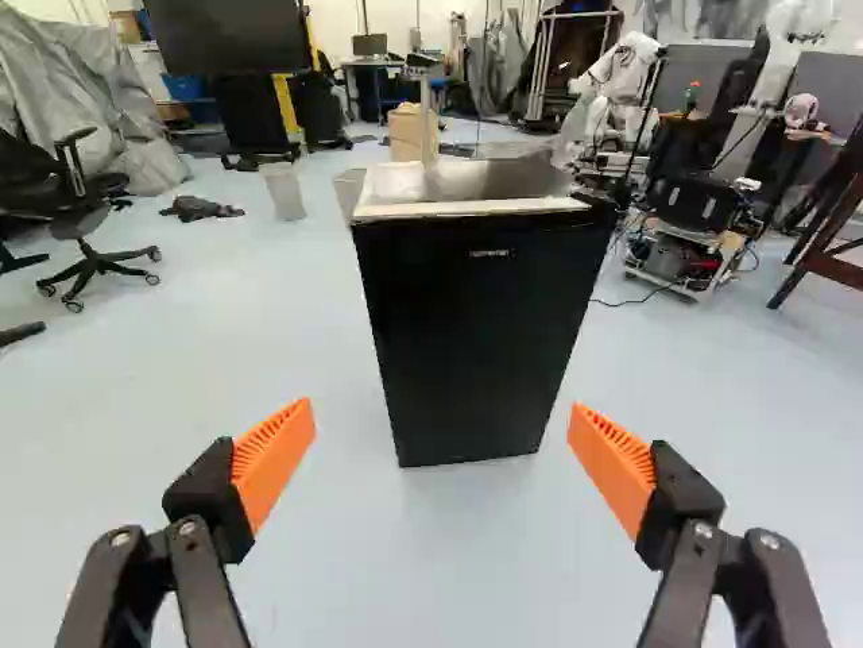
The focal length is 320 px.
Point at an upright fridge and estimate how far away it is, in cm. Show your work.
Pixel: (480, 332)
Opposite edges: (369, 318), (589, 296)
Span in pixels = sqrt((589 - 369)^2 + (318 - 296)^2) = 221 px
Actual span ≈ 45.6 cm
Distance from the camera = focal length * actual span / span in pixels = 320 * 45.6 / 221 = 66.0 cm
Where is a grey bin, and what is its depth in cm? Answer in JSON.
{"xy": [285, 191], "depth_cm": 249.8}
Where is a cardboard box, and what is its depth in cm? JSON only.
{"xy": [411, 134], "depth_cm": 344.6}
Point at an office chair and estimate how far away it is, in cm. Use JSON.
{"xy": [85, 228], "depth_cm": 161.0}
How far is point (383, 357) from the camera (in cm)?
71.9
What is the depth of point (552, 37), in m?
4.429
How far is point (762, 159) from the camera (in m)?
1.731
